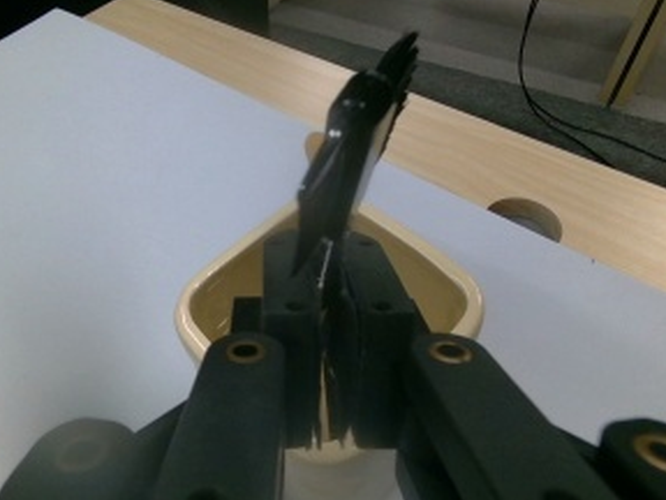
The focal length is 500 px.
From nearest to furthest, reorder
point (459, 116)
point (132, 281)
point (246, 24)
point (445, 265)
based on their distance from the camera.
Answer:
point (445, 265) < point (132, 281) < point (459, 116) < point (246, 24)

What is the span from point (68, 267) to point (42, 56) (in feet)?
0.951

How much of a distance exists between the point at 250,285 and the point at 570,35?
1.651m

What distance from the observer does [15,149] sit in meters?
0.390

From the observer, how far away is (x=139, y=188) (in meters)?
0.357

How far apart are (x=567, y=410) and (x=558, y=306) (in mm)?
59

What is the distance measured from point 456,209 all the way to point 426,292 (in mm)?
160

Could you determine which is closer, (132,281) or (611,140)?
(132,281)

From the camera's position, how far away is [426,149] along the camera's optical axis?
1.323 ft

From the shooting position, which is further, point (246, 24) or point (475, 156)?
point (246, 24)

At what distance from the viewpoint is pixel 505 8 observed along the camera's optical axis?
1639 millimetres

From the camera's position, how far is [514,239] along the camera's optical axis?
1.051 ft

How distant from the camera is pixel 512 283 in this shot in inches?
11.85

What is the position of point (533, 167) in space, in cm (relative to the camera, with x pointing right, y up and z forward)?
(14.5, 6.1, 38.7)

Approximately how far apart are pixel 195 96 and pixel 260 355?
1.305 feet

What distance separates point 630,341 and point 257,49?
1.325 ft

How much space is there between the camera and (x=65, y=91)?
1.430 feet

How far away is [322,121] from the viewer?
426 mm

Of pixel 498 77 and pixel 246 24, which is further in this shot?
pixel 498 77

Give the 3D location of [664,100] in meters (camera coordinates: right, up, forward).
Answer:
(0.832, 0.379, 1.367)

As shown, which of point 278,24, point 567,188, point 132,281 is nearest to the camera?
point 132,281

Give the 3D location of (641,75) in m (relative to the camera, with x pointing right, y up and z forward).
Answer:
(0.817, 0.468, 1.433)

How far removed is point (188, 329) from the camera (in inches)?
6.39
